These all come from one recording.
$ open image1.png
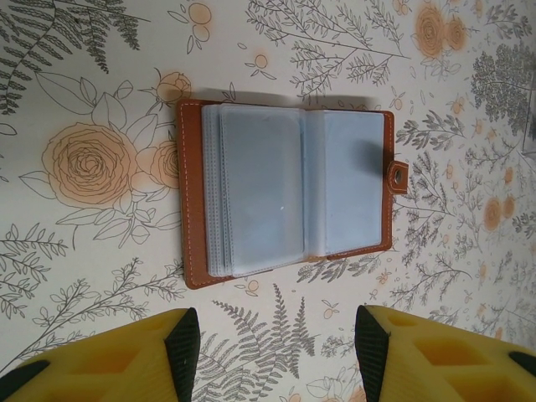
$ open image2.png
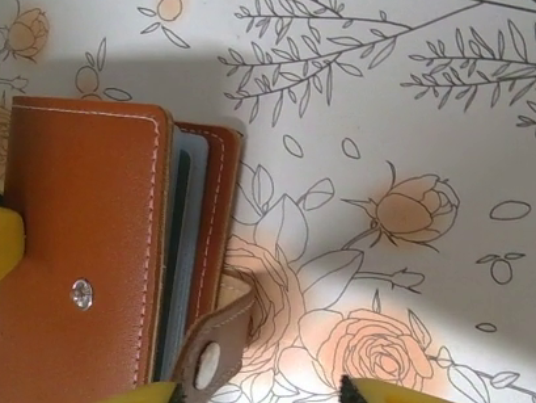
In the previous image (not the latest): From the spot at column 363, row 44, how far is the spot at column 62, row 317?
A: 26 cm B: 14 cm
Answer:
A
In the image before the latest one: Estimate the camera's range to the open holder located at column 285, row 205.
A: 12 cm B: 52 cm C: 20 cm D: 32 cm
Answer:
C
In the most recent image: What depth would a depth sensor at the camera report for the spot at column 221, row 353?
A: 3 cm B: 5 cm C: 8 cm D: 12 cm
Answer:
D
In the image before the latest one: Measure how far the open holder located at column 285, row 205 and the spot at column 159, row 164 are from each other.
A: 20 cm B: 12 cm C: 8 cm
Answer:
C
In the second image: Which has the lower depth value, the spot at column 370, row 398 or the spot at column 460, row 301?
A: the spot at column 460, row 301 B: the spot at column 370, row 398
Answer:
B
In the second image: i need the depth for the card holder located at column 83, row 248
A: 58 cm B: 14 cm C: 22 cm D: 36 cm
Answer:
B
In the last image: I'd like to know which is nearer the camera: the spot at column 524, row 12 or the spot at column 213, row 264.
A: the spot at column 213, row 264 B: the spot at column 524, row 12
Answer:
B
